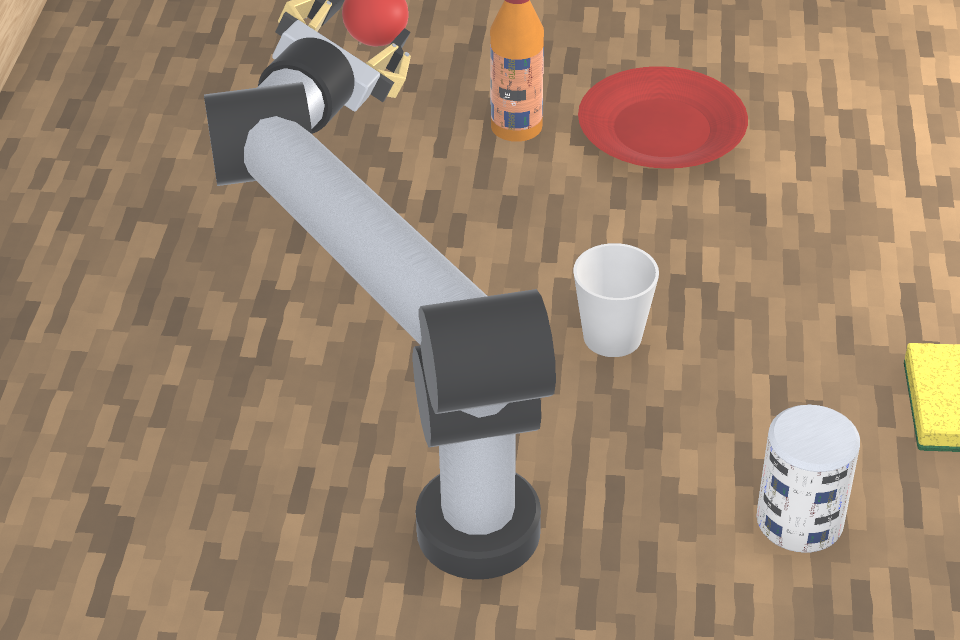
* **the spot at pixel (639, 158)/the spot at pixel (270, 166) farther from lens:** The spot at pixel (639, 158)
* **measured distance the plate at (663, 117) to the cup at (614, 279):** 0.32 m
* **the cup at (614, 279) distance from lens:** 1.68 m
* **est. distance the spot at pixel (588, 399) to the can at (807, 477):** 0.27 m
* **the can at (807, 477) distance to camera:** 1.42 m
